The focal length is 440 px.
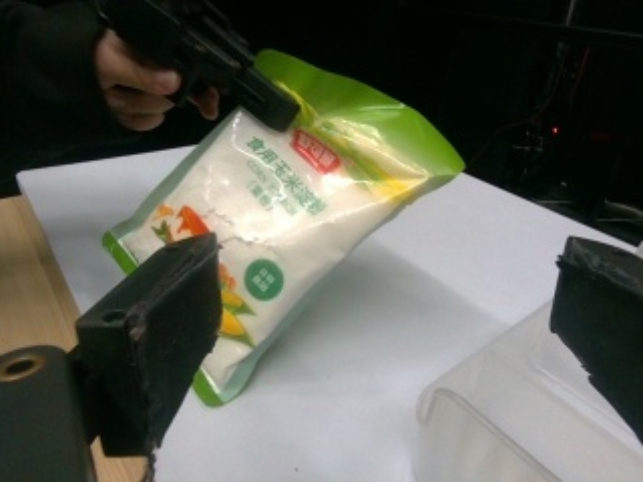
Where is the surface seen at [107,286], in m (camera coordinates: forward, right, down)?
(0.366, -0.175, 0.037)

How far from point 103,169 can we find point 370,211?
0.45 metres

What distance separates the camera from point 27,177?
1.762 feet

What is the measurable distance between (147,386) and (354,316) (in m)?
0.29

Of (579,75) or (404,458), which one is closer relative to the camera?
(404,458)

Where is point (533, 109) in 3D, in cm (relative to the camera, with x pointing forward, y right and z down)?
(173.4, 86.6, -53.8)

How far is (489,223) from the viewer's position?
485 mm

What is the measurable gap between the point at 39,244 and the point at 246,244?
270mm

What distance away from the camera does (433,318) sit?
1.134ft

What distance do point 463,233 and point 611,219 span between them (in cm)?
173.4

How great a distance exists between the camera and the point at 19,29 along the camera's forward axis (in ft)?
0.89

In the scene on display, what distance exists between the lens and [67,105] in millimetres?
286

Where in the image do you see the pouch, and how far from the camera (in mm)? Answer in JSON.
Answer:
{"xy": [290, 215], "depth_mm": 270}

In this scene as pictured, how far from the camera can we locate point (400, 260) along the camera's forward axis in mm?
417

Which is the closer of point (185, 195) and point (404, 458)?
point (404, 458)

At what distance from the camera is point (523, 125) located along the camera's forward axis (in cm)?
175.1

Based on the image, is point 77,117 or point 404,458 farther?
point 77,117

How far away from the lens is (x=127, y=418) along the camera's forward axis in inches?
2.62

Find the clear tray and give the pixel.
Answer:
(521,422)
